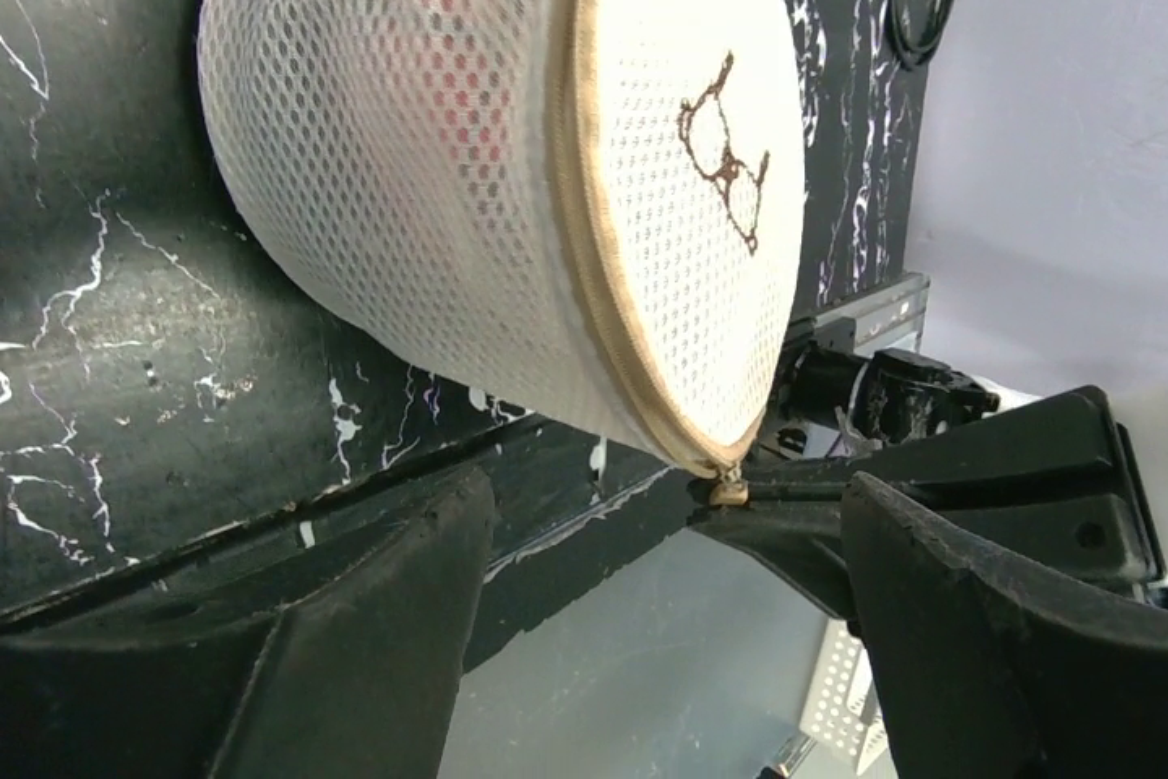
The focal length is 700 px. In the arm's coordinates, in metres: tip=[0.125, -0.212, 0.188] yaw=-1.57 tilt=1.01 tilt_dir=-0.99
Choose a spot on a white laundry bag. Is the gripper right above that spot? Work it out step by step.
White laundry bag: at (513, 163)
Where the gripper would land: (272, 330)
Gap right in the image ≈ 0.000 m
Gap up in the image ≈ 0.062 m
Image right, in the arm's axes = (cos(yaw), sin(yaw)) = (cos(-1.57), sin(-1.57)) = (0.001, -1.000)
Image up, in the arm's axes = (-sin(yaw), cos(yaw)) = (1.000, 0.001)
Move = gap right · image right + gap up · image up = 0.000 · (0.001, -1.000) + 0.062 · (1.000, 0.001) = (0.062, 0.000) m
New position = tip + move = (0.125, -0.212) + (0.062, 0.000) = (0.187, -0.212) m
Length of the move = √(0.062² + 0.000²) = 0.062 m
Lined up (within 0.02 m)? 0.062 ≥ 0.02, so no
